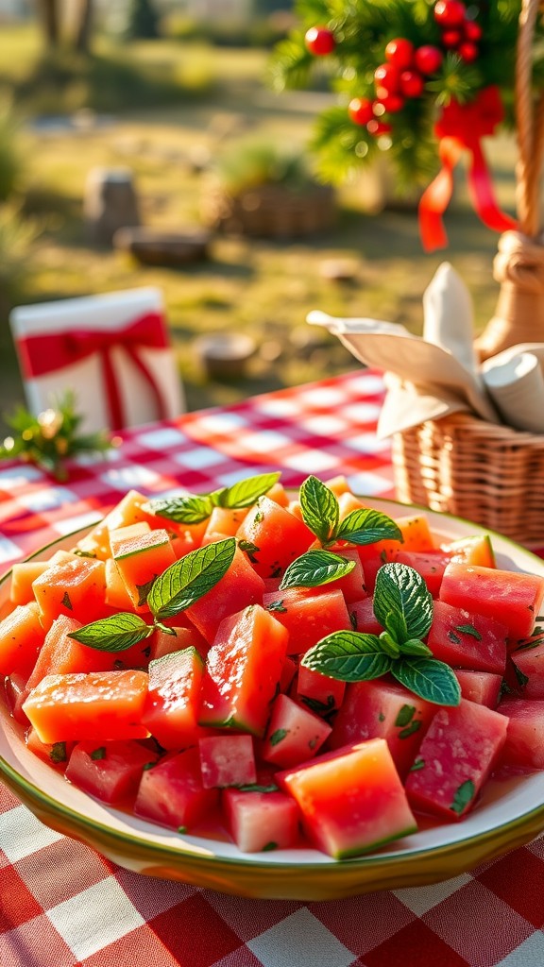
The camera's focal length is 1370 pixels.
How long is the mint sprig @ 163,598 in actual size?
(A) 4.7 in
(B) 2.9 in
B
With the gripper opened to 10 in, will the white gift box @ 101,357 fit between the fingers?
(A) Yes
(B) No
A
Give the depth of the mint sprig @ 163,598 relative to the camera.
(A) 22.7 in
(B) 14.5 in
A
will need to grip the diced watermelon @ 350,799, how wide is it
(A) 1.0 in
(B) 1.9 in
B
